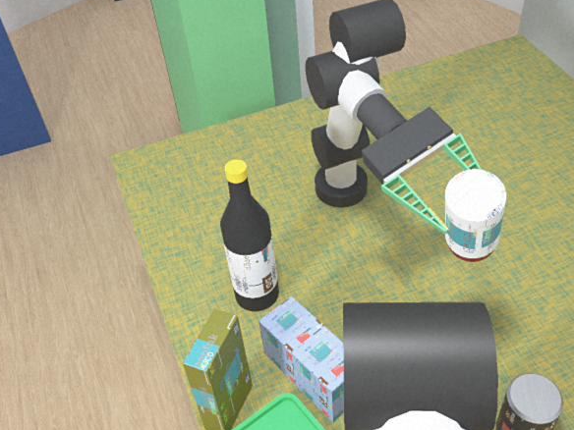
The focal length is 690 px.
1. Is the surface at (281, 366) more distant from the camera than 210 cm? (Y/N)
N.
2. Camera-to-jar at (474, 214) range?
78.4 cm.
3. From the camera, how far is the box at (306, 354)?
99.6 cm.
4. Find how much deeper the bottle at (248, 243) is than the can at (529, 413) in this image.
14.4 cm.
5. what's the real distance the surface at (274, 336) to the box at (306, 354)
5.7 cm.
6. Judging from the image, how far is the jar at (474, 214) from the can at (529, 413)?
30.1 cm.
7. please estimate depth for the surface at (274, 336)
102.2 cm.
